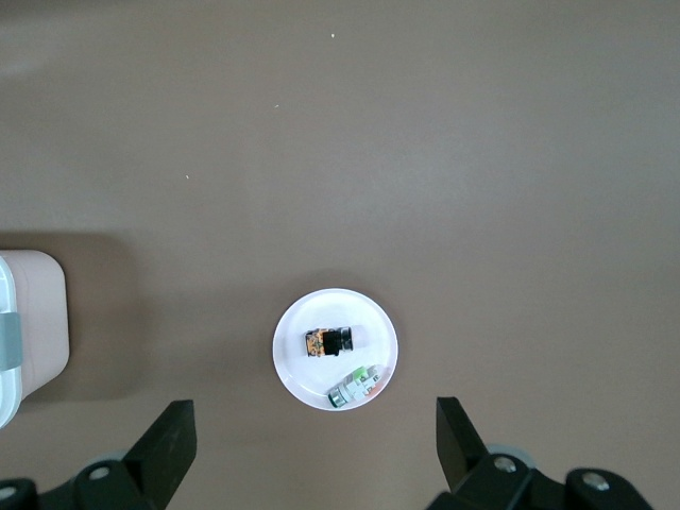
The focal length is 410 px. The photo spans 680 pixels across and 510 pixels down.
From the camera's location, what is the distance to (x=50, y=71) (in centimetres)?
59.6

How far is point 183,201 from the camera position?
609 millimetres

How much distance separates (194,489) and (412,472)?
34.2cm

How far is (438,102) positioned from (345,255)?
26.1 centimetres

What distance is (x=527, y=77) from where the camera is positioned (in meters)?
0.59

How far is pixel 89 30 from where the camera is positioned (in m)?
0.59

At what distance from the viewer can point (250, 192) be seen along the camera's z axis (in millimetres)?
607

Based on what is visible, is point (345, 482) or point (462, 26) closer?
point (462, 26)

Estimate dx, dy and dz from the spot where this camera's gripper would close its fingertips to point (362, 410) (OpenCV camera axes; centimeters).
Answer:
(4.2, 17.7, 46.6)

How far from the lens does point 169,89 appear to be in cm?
59.7

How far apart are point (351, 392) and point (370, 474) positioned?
0.504ft

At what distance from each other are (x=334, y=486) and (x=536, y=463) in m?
0.32

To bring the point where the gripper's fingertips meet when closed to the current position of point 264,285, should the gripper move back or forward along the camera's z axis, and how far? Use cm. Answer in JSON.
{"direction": "forward", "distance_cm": 45.3}

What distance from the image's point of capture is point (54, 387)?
24.76 inches

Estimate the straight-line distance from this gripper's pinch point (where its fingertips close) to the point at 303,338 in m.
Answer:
0.46

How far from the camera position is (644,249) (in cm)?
61.0

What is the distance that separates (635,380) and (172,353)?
0.71 m

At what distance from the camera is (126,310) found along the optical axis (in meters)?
0.62

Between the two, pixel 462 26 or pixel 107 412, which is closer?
pixel 462 26

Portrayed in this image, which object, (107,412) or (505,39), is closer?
(505,39)

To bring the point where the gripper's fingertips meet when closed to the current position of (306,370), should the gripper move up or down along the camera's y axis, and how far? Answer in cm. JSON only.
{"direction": "down", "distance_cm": 11.2}

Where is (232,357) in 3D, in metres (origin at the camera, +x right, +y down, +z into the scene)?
(-0.168, 0.154, 0.625)

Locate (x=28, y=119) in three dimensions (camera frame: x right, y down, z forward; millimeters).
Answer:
(-464, -203, 601)

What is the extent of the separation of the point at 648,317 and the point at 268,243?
585 millimetres

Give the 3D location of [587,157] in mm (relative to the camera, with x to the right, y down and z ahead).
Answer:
(361, -146, 601)
